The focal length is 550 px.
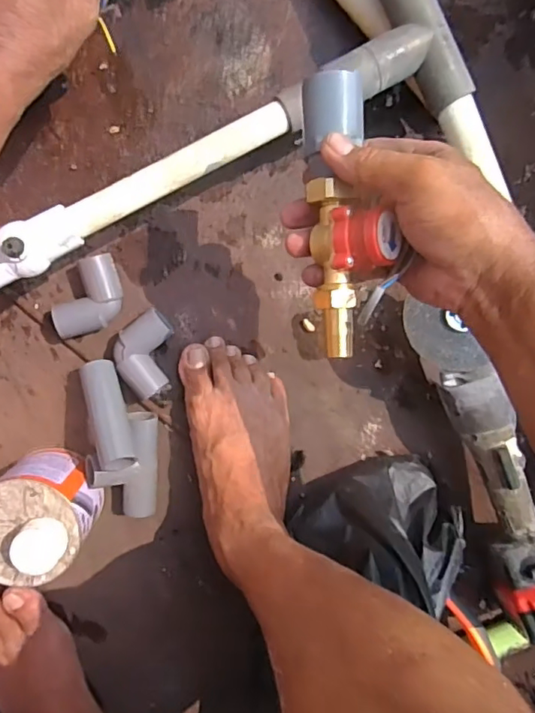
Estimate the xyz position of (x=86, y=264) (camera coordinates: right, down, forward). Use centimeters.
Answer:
(-17.1, -8.7, 51.4)

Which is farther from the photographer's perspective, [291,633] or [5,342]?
[5,342]

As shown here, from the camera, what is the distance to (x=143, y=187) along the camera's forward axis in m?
0.437

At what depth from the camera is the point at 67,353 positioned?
1.807 feet

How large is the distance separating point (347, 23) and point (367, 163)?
28.9 centimetres

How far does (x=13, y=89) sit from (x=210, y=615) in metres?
0.522

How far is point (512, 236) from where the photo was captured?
29.4 cm

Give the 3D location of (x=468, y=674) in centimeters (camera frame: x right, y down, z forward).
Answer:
(9.4, 15.0, 25.6)

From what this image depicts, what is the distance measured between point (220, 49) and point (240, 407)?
342 millimetres

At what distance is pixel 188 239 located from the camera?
1.763ft

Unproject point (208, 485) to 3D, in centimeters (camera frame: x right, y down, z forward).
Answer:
(-5.5, 12.1, 51.0)

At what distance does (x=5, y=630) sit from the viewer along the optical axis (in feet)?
1.842

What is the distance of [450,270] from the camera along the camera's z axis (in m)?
0.316

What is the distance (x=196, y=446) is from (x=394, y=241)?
282 millimetres

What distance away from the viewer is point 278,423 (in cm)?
54.4

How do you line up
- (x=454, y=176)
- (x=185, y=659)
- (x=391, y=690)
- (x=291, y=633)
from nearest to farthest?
1. (x=391, y=690)
2. (x=454, y=176)
3. (x=291, y=633)
4. (x=185, y=659)

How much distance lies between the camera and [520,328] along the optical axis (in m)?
0.301

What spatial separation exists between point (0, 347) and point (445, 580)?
48.1cm

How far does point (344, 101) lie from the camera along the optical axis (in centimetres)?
34.8

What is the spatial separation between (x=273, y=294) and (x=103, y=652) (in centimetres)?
42.8

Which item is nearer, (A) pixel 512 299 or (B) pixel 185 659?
(A) pixel 512 299

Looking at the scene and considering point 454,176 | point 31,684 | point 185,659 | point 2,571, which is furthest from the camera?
point 185,659

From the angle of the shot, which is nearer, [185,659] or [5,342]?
[5,342]
